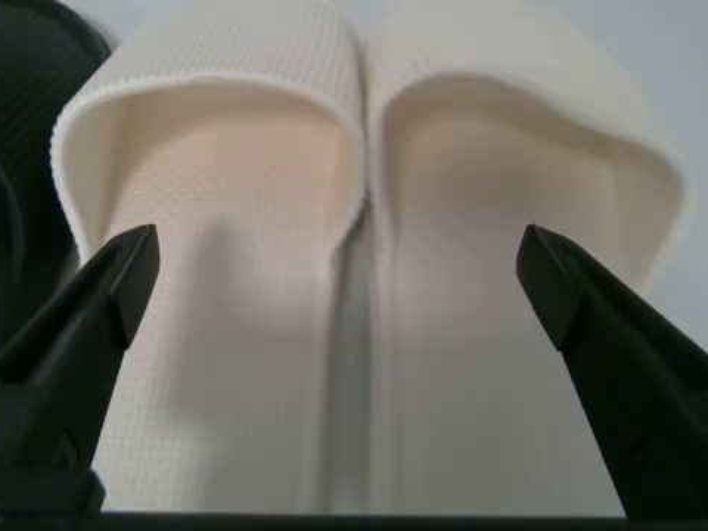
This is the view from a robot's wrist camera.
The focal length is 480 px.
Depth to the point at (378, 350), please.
Approximately 18.9 centimetres.
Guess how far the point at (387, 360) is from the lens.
Approximately 18.9 centimetres.
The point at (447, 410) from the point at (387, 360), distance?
Approximately 2.8 centimetres.
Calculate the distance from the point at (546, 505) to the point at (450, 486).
Approximately 3.2 centimetres.
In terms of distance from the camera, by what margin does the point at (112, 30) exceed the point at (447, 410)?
Approximately 7.1 centimetres.
